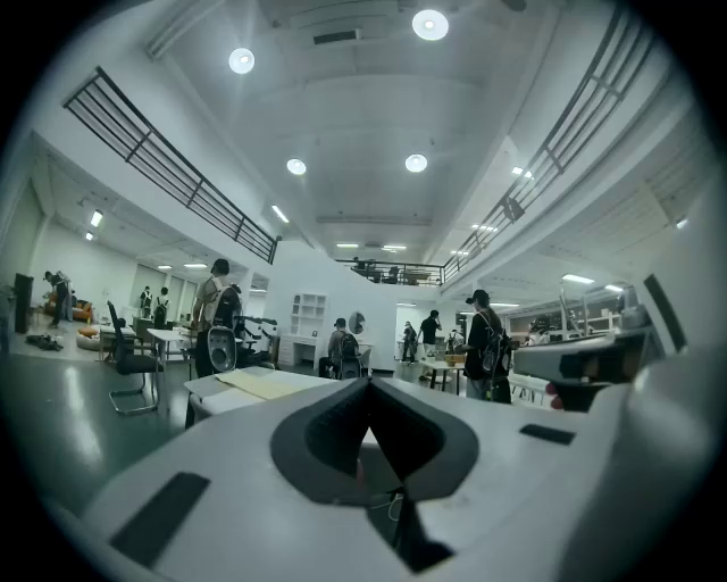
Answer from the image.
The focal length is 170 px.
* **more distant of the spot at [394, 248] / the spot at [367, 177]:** the spot at [394, 248]
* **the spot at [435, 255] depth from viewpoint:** 8.05m
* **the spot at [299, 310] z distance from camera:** 4.48m
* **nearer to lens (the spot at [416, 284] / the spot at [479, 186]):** the spot at [479, 186]
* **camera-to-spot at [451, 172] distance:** 4.15m
